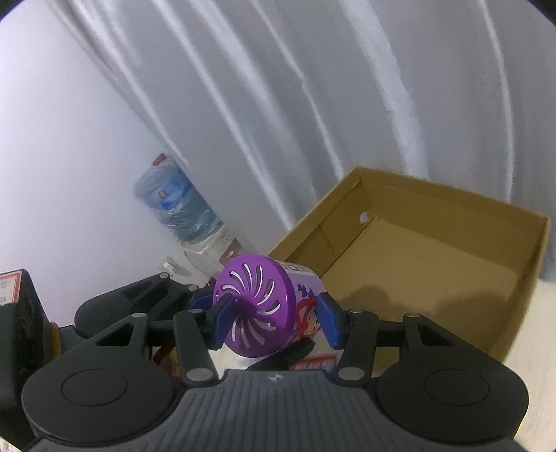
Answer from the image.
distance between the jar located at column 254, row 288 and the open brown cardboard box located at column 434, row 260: 0.29m
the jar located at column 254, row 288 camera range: 0.13m
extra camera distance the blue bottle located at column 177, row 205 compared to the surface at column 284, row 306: 0.88m
